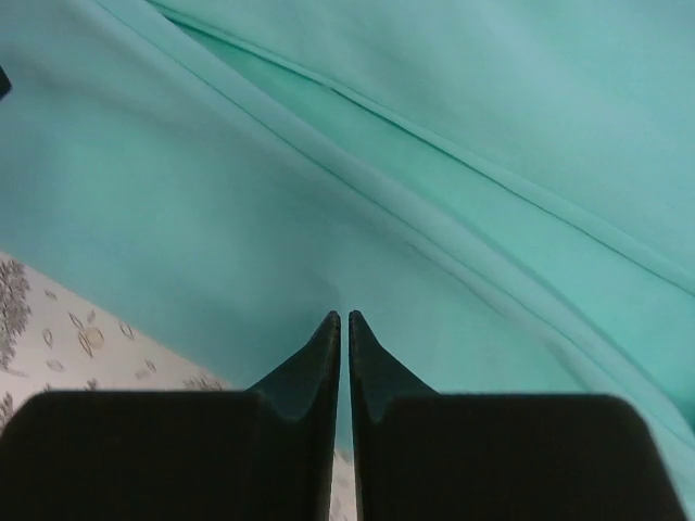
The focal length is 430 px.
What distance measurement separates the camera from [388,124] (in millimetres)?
162

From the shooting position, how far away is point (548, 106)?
0.160 m

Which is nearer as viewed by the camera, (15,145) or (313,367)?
(313,367)

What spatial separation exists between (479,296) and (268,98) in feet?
0.364

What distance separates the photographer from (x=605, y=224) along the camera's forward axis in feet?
0.543

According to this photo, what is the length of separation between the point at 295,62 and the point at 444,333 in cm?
11.9

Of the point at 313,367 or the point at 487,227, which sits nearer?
the point at 313,367

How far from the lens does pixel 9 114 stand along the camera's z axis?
0.523 ft

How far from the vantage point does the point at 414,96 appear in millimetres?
160

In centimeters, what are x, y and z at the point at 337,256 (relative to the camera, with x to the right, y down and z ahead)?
(-0.4, -0.3, 17.0)

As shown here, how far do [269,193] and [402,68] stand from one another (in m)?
0.068

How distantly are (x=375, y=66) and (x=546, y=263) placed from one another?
10.1 centimetres

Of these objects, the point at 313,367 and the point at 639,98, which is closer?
the point at 313,367

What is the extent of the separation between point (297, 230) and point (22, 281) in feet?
0.376

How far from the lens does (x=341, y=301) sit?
0.171 metres

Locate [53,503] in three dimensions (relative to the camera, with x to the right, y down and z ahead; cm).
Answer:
(-2.0, 1.6, 2.9)

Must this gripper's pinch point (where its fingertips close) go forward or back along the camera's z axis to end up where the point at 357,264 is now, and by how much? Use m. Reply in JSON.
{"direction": "forward", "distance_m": 0.021}

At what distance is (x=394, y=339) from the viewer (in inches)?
6.75

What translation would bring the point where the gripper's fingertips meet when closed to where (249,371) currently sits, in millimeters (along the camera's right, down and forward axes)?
(-39, 25, 26)

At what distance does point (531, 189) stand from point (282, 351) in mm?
117

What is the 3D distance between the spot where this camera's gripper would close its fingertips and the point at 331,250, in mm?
33

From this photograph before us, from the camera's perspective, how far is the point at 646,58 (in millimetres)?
155

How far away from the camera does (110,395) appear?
0.034 m

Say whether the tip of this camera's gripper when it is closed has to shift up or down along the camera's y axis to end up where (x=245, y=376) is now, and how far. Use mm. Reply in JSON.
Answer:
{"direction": "down", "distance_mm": 27}

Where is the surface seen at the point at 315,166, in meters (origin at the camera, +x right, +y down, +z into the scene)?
(-0.012, -0.037, 0.162)
